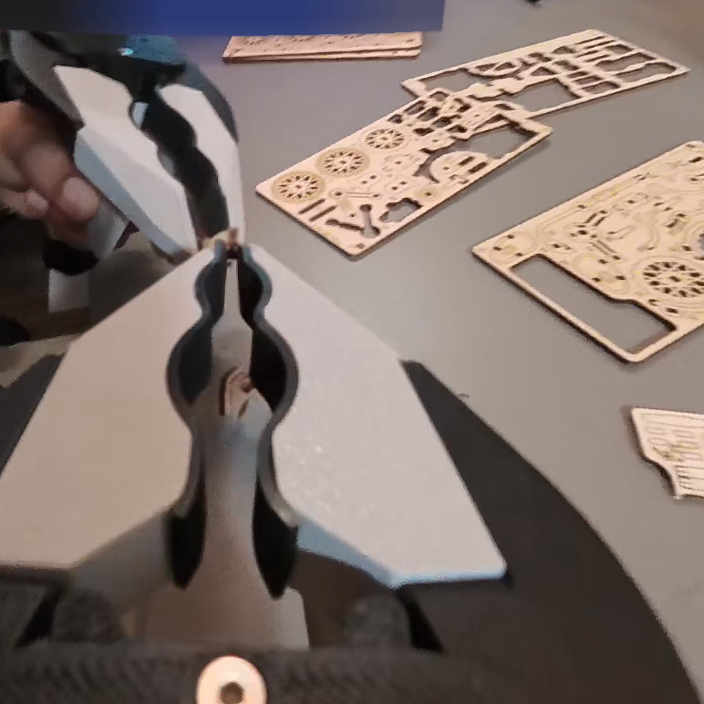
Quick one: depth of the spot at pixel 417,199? The depth is 0.336 metres.
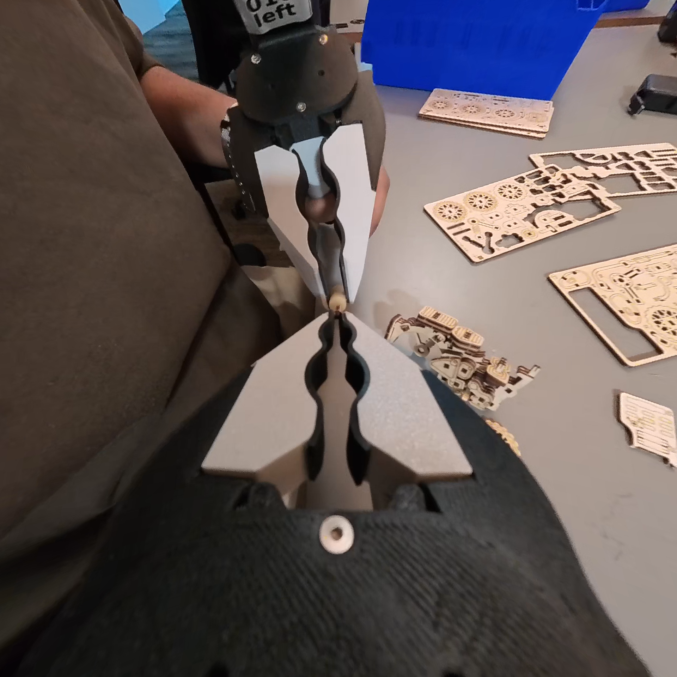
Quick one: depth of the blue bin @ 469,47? The depth is 0.384 metres.
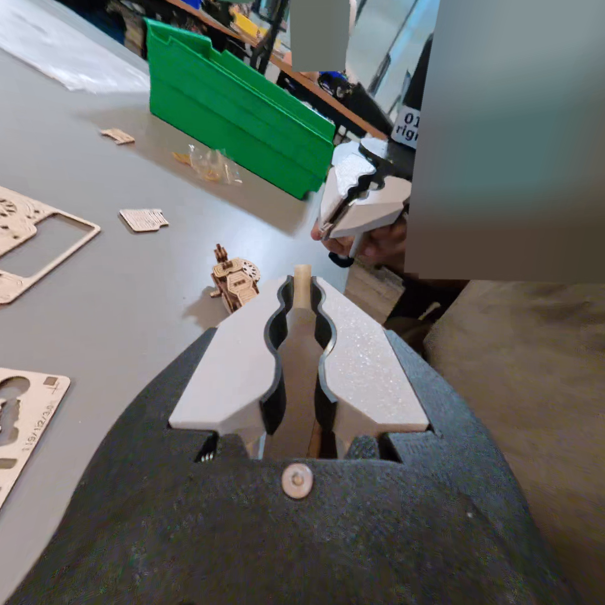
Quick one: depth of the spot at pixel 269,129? The depth is 0.386 metres.
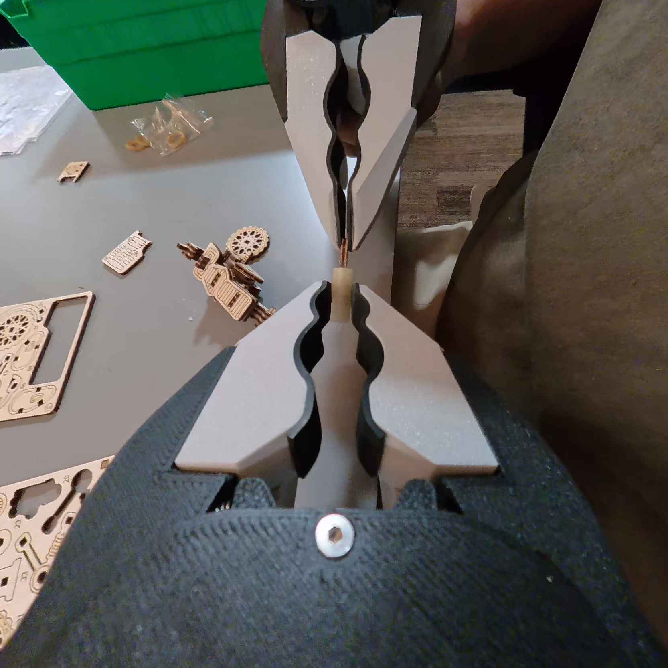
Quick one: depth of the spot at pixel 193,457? The depth is 0.068 metres.
